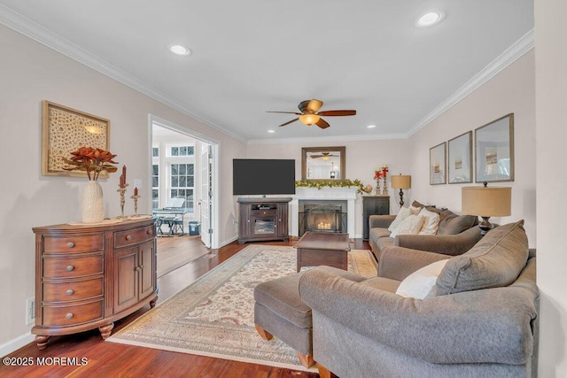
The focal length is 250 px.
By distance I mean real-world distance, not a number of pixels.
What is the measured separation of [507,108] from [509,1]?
3.60 feet

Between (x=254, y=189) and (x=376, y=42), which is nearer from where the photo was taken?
(x=376, y=42)

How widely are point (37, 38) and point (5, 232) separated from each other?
4.92ft

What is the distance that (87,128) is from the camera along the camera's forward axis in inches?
92.5

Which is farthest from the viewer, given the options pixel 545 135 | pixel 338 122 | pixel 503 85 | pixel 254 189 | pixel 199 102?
pixel 254 189

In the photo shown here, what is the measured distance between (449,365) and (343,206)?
4.97 m

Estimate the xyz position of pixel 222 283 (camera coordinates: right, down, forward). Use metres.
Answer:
(-0.75, 1.18, 3.12)

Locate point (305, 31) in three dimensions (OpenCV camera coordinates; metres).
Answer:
(0.17, -1.24, 1.97)

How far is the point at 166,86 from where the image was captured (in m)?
3.04

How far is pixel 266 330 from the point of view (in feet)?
6.18

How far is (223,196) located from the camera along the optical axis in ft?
17.2

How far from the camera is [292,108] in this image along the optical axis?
152 inches

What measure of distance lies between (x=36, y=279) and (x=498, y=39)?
4.07 m

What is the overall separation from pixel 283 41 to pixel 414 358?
2263 millimetres

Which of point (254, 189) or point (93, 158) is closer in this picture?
point (93, 158)

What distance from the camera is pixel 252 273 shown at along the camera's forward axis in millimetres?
3492

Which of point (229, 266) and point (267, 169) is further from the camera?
point (267, 169)

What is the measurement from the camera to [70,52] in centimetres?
219

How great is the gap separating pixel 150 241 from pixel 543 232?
282 cm

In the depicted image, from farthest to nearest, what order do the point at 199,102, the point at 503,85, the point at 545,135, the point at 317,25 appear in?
the point at 199,102
the point at 503,85
the point at 317,25
the point at 545,135

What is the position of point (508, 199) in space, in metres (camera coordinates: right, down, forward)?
(1.84, 0.09, 2.04)

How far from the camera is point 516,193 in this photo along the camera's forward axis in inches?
89.8

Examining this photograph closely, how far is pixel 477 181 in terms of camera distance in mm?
2873
